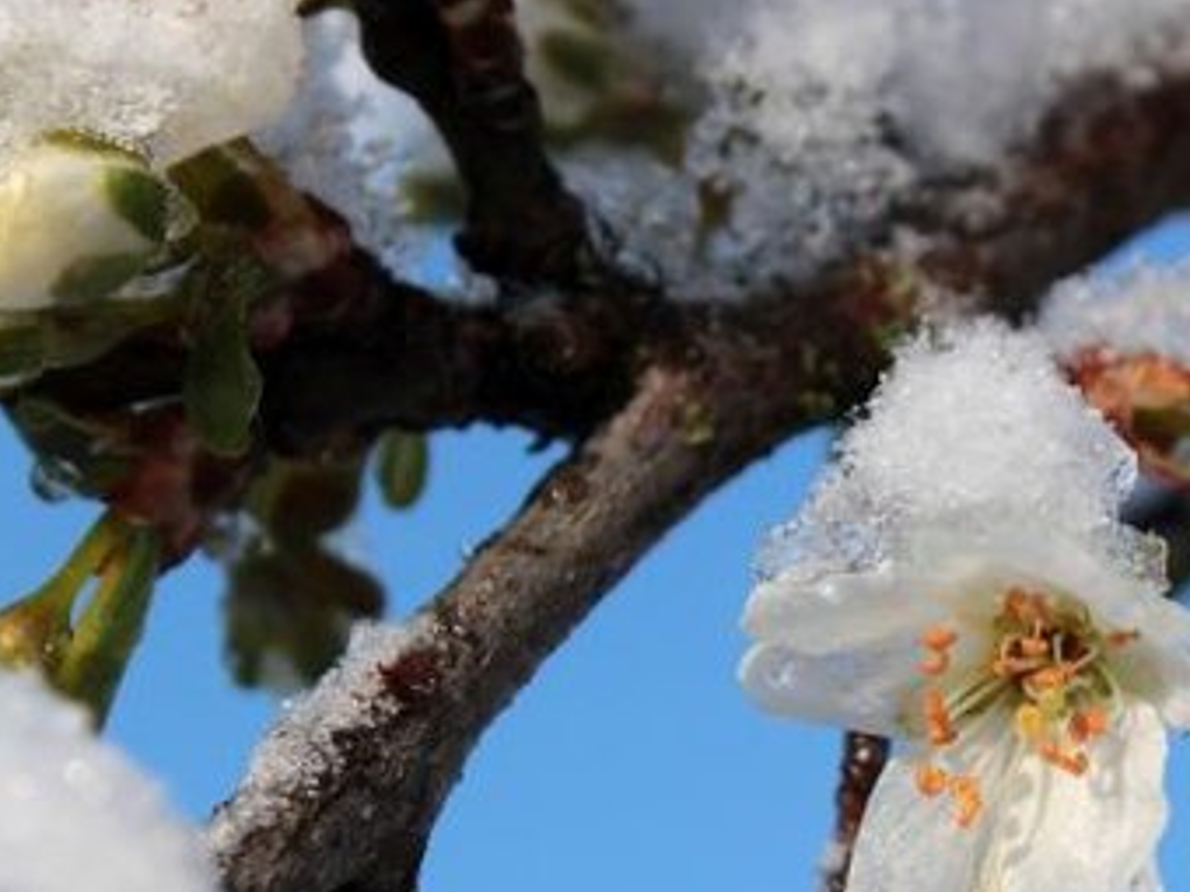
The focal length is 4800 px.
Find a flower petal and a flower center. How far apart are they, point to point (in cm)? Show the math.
Flower petal: pixel (936, 858), depth ≈ 20.2 cm
Flower center: pixel (1020, 687), depth ≈ 20.8 cm
Gap in the image plane ≈ 0.8 cm
Depth gap = 20.8 − 20.2 = 0.6 cm
Straight-line distance = √(gap in the image plane² + depth gap²) = √(0.8² + 0.6²) = 1.0 cm
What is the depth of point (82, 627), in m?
0.201
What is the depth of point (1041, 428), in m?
0.198
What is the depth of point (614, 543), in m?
0.205
